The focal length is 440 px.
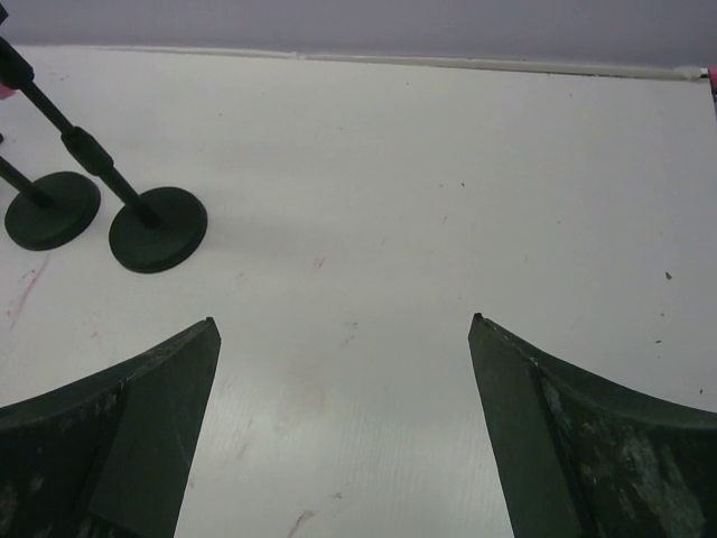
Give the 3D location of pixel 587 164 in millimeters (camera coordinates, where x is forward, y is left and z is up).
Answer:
(476, -247, 117)

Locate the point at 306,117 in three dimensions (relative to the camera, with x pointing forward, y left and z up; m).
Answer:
(0.561, 0.071, 0.197)

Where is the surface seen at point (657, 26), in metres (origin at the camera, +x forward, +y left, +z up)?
(0.504, -0.343, 0.284)

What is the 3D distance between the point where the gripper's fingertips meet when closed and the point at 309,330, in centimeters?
27.7

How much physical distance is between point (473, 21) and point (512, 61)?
2.84 inches

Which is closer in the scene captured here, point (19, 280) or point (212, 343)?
point (212, 343)

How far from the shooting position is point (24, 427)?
66mm

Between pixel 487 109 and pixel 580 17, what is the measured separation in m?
0.15

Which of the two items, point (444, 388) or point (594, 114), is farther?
point (594, 114)

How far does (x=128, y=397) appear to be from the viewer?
9.1 centimetres

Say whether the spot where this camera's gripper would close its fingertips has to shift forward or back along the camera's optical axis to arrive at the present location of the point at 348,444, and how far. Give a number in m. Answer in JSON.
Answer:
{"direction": "forward", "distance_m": 0.217}

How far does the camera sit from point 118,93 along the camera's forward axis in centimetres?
63.1

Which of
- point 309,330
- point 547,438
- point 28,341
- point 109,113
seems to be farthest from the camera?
point 109,113

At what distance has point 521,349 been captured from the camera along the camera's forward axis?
0.11 metres

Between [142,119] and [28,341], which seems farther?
[142,119]

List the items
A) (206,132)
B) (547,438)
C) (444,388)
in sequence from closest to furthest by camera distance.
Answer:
(547,438) < (444,388) < (206,132)

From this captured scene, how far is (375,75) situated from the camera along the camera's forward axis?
0.58 metres

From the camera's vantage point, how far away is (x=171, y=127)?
0.58 metres

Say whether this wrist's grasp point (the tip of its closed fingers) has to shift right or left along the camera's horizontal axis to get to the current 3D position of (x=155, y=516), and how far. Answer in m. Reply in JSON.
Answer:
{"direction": "left", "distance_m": 0.043}

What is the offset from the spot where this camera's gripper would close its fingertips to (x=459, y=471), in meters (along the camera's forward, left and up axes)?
(0.198, -0.084, -0.139)

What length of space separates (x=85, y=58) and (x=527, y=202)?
69.8 centimetres

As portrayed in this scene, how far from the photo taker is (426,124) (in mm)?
531

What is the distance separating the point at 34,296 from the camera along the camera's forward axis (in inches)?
18.69

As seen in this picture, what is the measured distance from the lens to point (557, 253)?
42.9 centimetres

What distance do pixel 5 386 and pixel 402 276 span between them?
15.99 inches

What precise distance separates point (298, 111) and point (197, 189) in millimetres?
164

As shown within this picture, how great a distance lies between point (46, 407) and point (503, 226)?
429 millimetres
